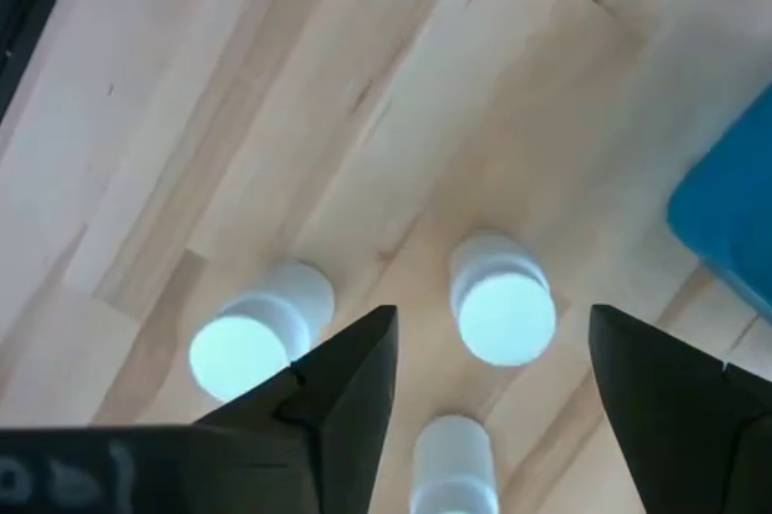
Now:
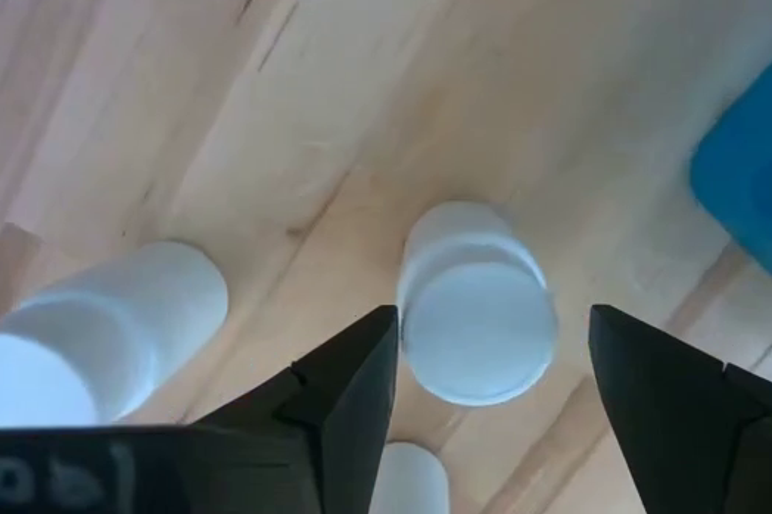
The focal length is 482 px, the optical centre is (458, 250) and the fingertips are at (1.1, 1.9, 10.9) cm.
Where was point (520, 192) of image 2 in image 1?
[539, 225]
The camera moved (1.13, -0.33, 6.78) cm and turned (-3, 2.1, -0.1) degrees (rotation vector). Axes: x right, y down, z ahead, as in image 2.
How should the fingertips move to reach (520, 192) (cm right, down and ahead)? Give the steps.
Match in image 1: (539, 225)
Lens distortion: small
With the camera's turn undone = (539, 225) rotated by (3, -2.1, 0.1) degrees = (521, 200)
Disparity in y = 200 - 192 = 8 px, too small to triangulate
Estimated depth ≈ 16.8 cm
Right of the camera = (x - centre x) * depth / focal length = (520 - 458) * 16.8 / 482 = 2.2 cm
Down from the camera = (y - centre y) * depth / focal length = (192 - 250) * 16.8 / 482 = -2.0 cm
Offset = (right, down, depth) - fingertips = (2.2, -2.0, 16.8) - (1.1, 1.9, 10.9) = (1.1, -3.9, 5.9) cm
Between the fingers? no
